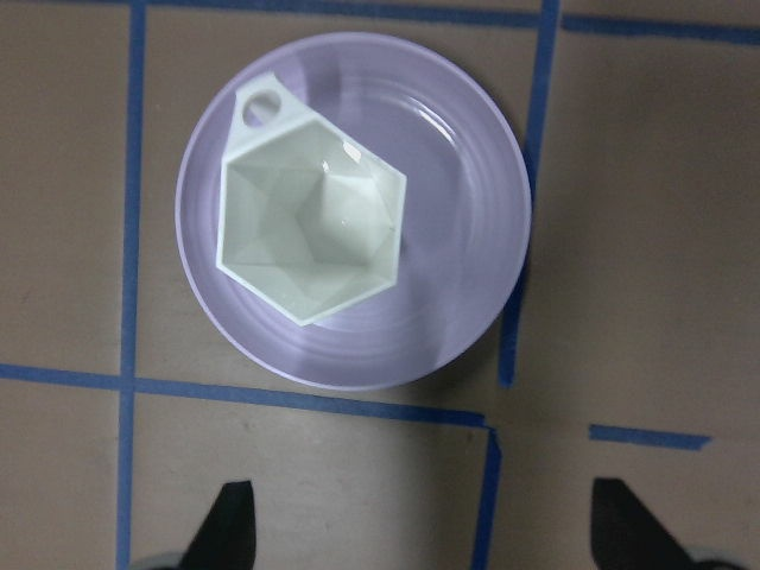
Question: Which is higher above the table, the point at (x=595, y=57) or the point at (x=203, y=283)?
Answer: The point at (x=203, y=283).

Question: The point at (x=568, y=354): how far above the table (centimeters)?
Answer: Around 0.0 cm.

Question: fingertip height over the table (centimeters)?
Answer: Around 18.0 cm.

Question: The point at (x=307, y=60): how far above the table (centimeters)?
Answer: Around 1.8 cm.

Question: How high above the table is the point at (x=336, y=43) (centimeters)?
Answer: Around 2.1 cm.

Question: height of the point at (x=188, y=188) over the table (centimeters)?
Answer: Around 2.0 cm.

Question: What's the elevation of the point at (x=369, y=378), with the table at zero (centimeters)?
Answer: Around 2.2 cm.

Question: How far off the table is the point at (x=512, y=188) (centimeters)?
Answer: Around 2.0 cm.

